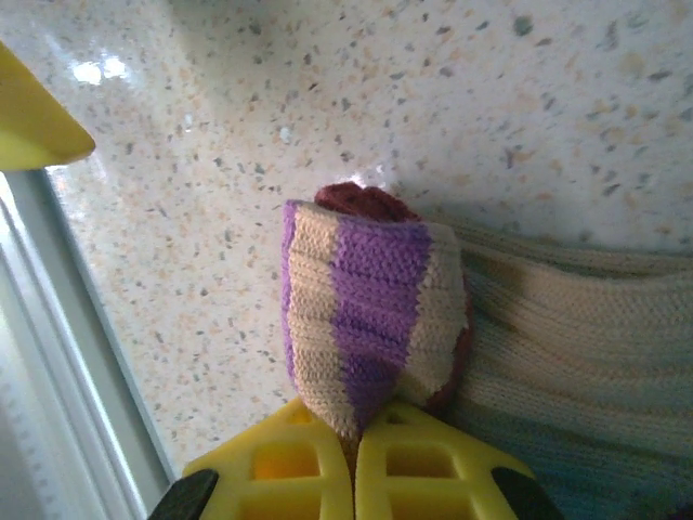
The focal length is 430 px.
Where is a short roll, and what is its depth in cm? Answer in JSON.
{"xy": [368, 314], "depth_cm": 7.2}
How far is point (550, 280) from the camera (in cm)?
8.1
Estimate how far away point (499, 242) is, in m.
0.087
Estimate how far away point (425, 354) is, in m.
0.074
